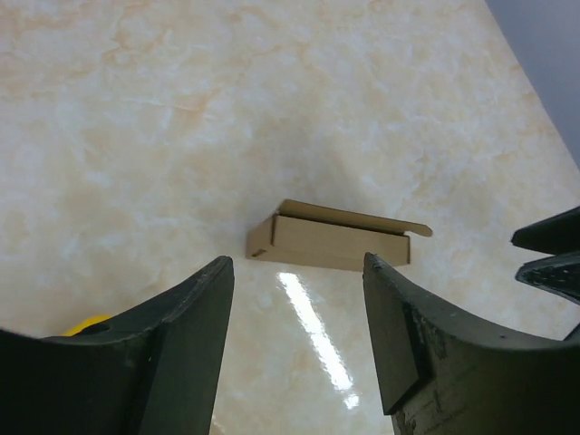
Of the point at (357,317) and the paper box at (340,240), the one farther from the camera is the point at (357,317).
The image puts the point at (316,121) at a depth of 412 mm.
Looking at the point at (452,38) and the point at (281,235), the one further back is the point at (452,38).
